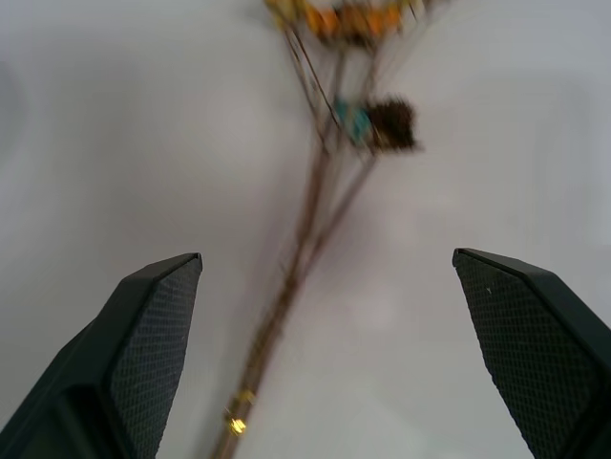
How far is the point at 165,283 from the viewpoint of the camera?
0.257 ft

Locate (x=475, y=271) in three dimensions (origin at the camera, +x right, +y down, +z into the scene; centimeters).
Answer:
(4.5, 1.1, 9.4)

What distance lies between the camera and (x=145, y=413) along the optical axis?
67mm

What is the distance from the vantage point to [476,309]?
0.093 meters

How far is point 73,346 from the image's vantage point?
6.2 centimetres

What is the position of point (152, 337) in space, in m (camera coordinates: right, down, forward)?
(-0.028, 0.021, 0.070)

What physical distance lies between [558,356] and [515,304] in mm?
14

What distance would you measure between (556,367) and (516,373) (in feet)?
0.039

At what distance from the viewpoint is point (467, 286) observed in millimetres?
98

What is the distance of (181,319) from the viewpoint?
0.291ft

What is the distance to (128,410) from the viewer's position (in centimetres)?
6.1

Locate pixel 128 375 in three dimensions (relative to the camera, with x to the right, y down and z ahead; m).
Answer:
(-0.028, 0.024, 0.061)

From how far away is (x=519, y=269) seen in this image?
0.257 feet

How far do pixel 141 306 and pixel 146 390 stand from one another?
0.050 ft

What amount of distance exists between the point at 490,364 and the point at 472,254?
2.7 centimetres

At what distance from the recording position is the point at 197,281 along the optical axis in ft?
0.335

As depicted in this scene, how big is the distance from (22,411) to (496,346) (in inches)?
3.56
